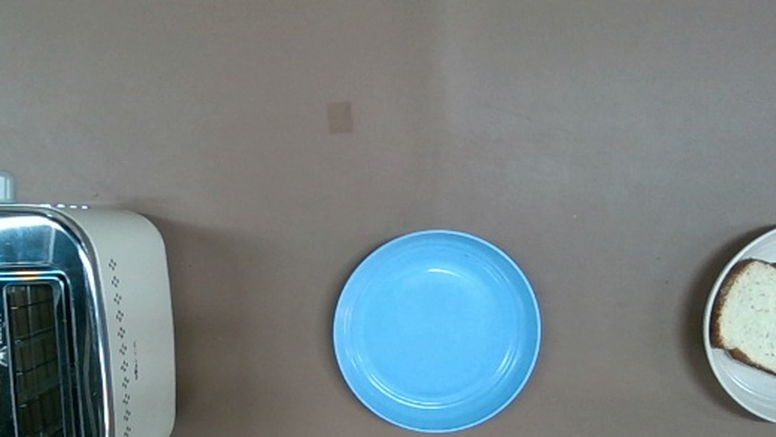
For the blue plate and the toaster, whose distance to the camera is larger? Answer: The blue plate
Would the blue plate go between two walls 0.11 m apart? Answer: No
